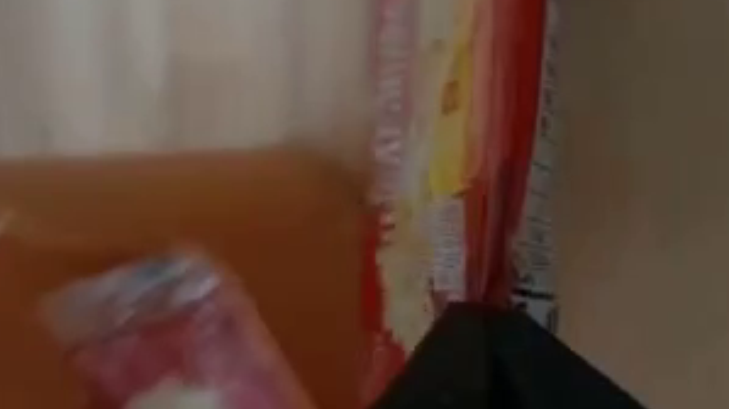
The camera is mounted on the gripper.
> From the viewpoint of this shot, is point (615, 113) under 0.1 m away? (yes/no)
No.
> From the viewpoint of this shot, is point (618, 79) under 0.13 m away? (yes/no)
No.
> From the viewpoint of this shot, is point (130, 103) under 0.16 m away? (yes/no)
No.
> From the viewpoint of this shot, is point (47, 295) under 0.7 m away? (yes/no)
Yes.
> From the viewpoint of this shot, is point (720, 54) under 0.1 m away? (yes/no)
No.
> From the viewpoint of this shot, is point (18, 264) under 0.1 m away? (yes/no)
No.
